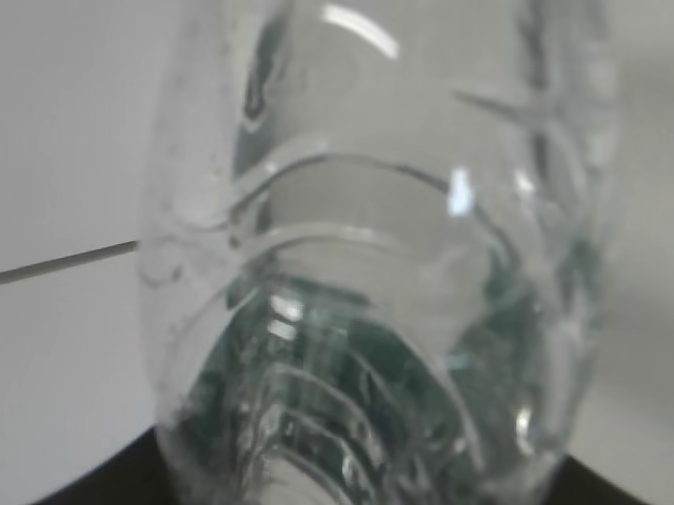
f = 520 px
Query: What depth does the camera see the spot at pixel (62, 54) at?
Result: Approximately 13.0 inches
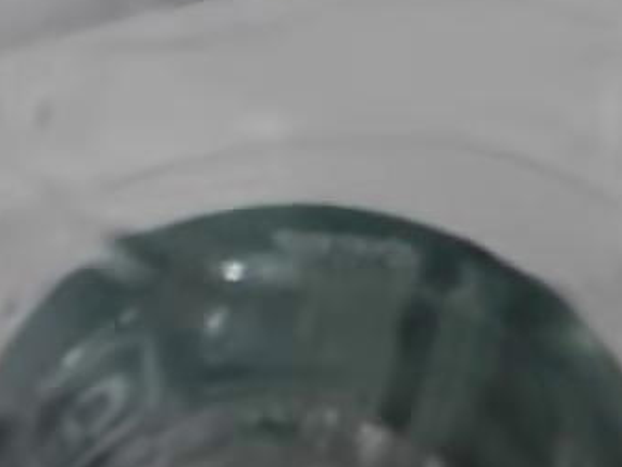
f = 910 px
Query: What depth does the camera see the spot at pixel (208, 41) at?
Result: Approximately 11.7 inches
